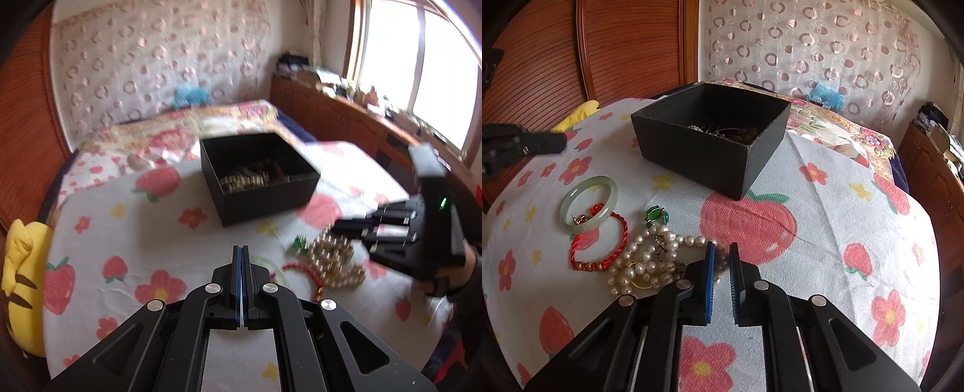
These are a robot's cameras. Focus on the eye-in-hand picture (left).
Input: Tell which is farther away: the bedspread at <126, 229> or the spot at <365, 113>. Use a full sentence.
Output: Comparing the spot at <365, 113> and the bedspread at <126, 229>, the more distant object is the spot at <365, 113>.
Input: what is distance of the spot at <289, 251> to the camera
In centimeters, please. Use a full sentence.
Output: The spot at <289, 251> appears at a camera distance of 20 cm.
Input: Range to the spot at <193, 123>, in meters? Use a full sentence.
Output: Measured from the camera, the spot at <193, 123> is 1.09 m away.
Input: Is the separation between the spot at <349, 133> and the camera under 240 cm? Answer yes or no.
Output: Yes
